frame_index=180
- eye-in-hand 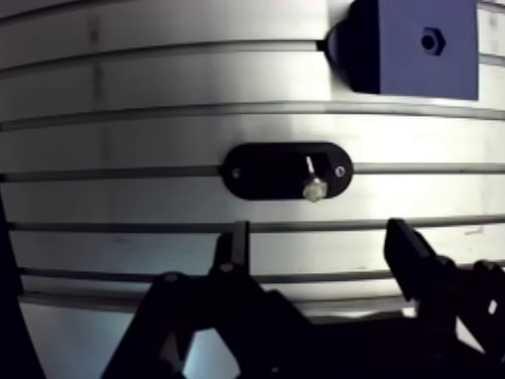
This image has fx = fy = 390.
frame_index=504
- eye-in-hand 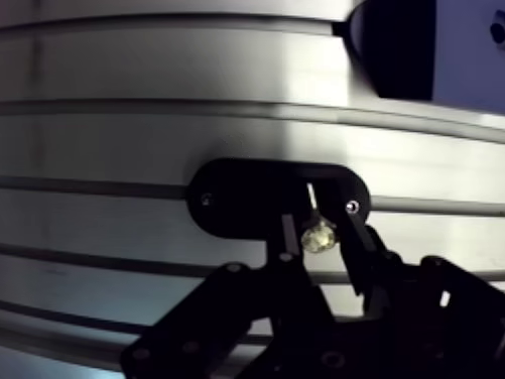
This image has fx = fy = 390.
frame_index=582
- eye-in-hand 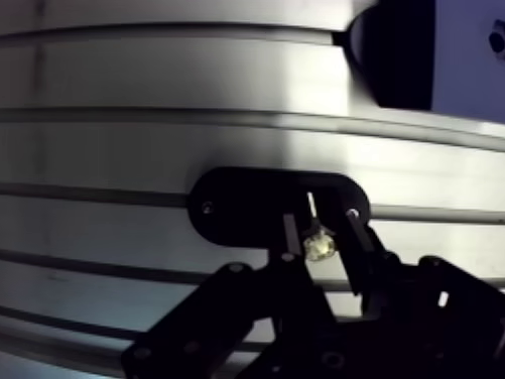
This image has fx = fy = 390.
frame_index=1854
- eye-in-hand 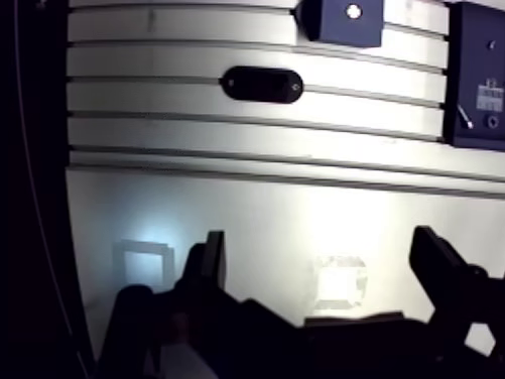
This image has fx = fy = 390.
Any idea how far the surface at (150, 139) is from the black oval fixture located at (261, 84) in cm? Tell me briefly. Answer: It's about 16.8 centimeters.
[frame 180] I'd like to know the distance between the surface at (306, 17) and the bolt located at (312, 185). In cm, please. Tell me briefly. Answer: Best guess: 13.4 centimeters.
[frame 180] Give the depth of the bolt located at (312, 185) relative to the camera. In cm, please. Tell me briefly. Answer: Depth: 26.2 centimeters.
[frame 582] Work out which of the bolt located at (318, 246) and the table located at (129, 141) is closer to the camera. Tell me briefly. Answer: The bolt is closer to the camera.
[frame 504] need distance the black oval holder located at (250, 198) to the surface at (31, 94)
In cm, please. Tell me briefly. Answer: Around 15.3 centimeters.
